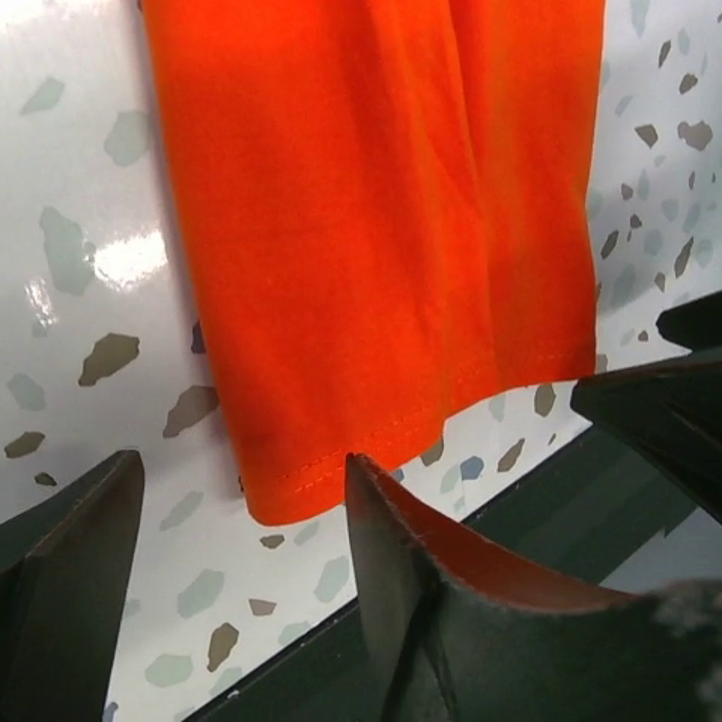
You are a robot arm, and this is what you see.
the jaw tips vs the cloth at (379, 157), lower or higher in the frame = Lower.
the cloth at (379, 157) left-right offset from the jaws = 3.9 centimeters right.
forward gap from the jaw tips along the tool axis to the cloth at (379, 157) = 7.7 centimeters.
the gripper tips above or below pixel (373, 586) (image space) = Above.
